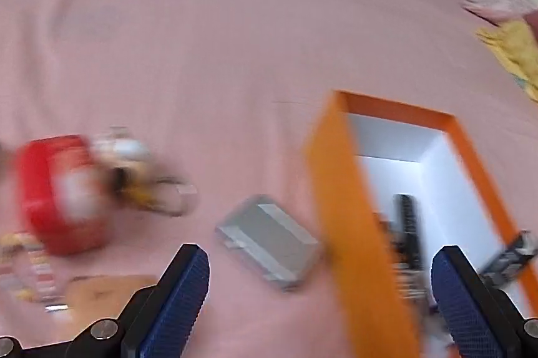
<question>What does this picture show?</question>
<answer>A blurry view past two gripper fingers of an open orange box with a white inside, a small silver case, a red object and other small items on a pink cloth.</answer>
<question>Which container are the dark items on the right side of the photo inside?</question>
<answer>The open orange and white box</answer>
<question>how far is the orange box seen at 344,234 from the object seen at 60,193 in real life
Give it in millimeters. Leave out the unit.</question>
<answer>171</answer>
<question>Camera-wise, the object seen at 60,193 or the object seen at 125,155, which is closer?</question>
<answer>object seen at 60,193</answer>
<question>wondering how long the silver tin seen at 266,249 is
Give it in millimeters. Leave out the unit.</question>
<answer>60</answer>
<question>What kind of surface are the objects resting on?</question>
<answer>A pink cloth</answer>
